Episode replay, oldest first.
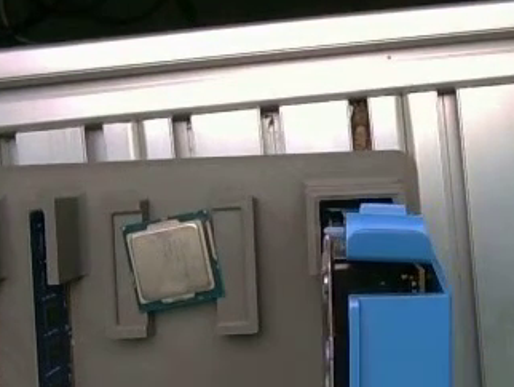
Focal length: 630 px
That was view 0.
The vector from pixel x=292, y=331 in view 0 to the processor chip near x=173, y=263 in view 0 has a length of 0.060 meters.
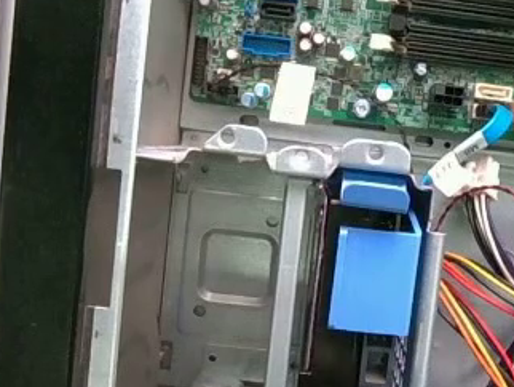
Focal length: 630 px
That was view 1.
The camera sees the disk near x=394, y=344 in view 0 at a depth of 0.119 meters.
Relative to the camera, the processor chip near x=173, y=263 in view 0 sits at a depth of 0.272 meters.
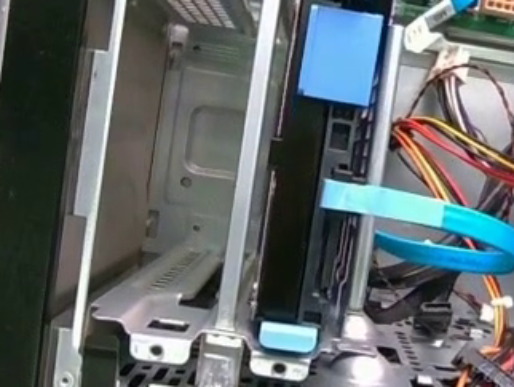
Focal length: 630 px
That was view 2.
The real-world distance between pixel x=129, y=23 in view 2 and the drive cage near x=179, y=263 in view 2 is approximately 0.104 meters.
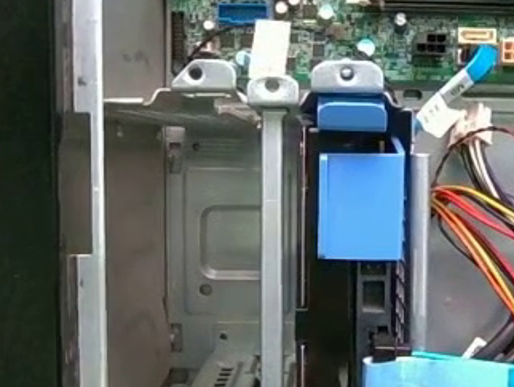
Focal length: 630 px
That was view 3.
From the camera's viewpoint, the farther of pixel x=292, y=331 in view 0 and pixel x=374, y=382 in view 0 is pixel x=292, y=331 in view 0.
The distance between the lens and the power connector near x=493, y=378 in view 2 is 0.167 meters.
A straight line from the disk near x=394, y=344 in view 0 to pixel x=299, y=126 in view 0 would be 0.174 meters long.
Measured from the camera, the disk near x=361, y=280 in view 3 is 0.158 meters away.
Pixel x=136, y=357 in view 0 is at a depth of 0.288 meters.
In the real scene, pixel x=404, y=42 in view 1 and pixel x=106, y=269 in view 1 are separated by 0.183 meters, point to point.
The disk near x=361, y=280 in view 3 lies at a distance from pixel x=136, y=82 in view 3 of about 0.135 meters.
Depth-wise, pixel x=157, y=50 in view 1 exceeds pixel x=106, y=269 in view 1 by 0.095 meters.
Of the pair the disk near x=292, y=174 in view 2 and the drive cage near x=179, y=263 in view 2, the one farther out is the drive cage.
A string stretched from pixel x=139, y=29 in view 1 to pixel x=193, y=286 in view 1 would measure 0.192 meters.
